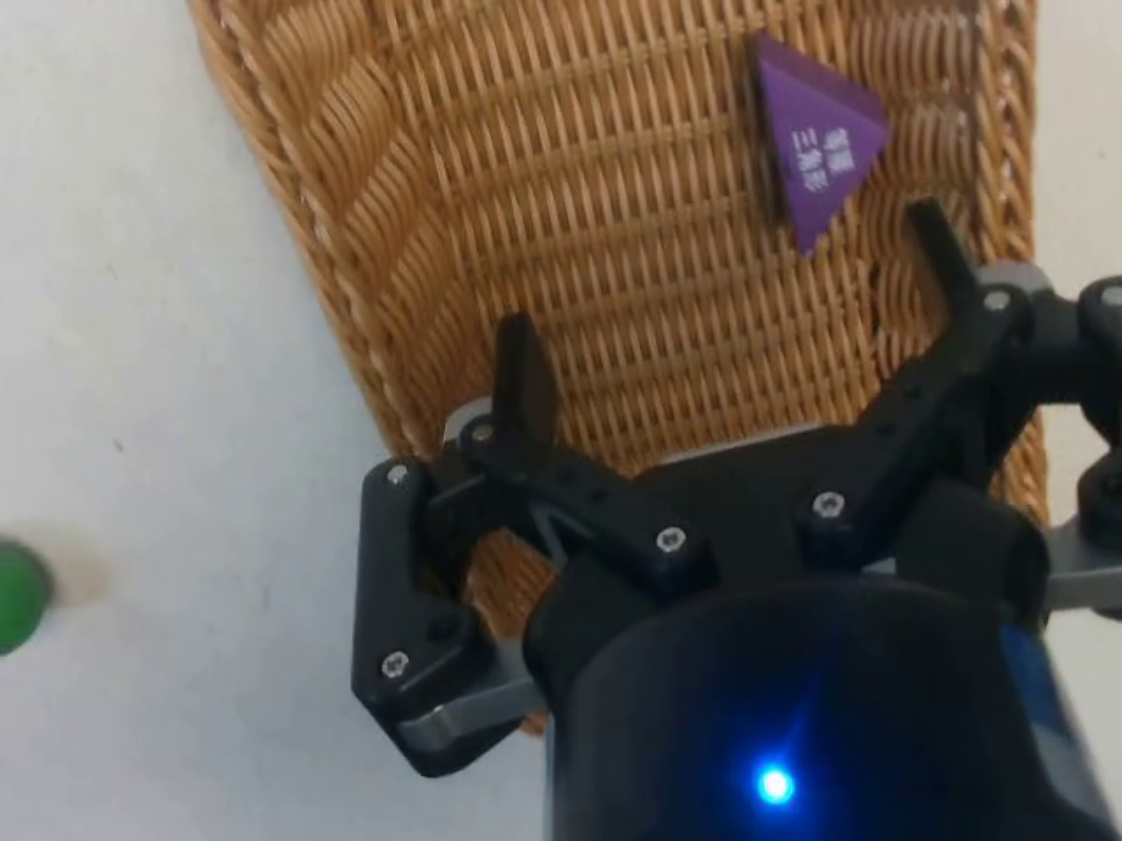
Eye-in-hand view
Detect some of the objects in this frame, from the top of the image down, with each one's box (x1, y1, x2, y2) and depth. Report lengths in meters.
1. brown wicker basket: [191, 0, 1036, 471]; 0.329 m
2. purple triangular package: [757, 35, 889, 252]; 0.307 m
3. green ball: [0, 541, 53, 657]; 0.397 m

